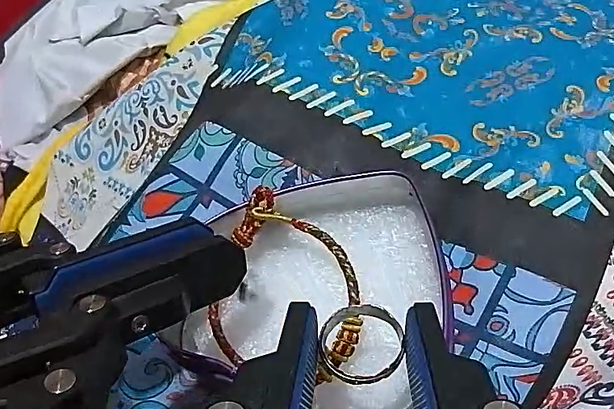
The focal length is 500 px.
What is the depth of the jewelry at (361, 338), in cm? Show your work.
Physical span ≈ 2.4 cm
Edges: (360, 304), (364, 384)
Span in the image = √((364 - 360)² + (384 - 304)²) = 80 px
Distance from the camera = focal length × physical span / span in the image = 500 × 2.4 / 80 = 15.0 cm
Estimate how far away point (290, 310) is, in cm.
11.4
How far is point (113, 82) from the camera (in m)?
0.576
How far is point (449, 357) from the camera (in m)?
0.096
